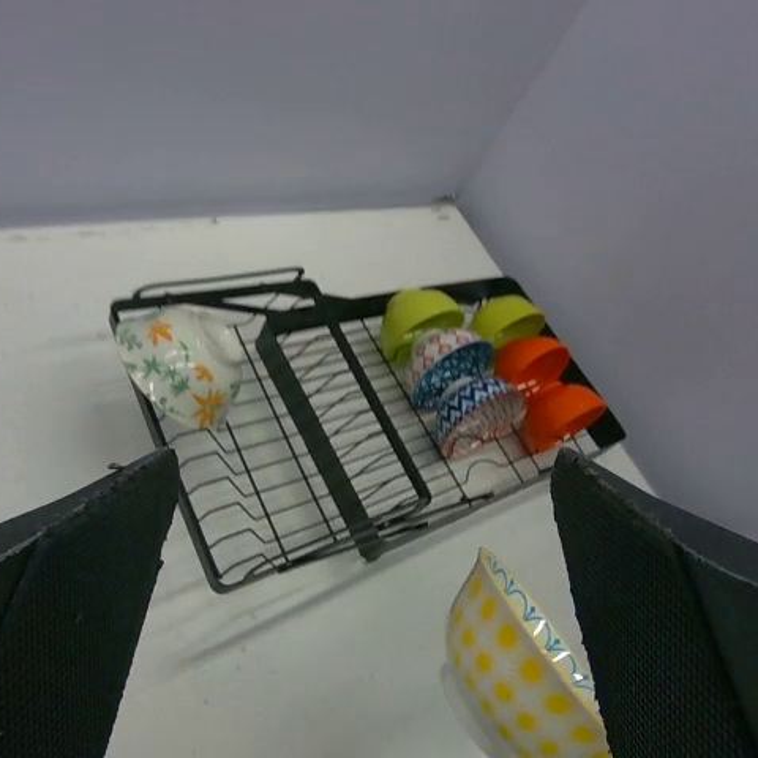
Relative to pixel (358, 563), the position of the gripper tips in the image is higher.
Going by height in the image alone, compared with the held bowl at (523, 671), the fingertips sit higher.
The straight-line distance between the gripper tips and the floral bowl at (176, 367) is 14.5 inches.
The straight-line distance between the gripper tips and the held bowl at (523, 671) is 6.8 inches.
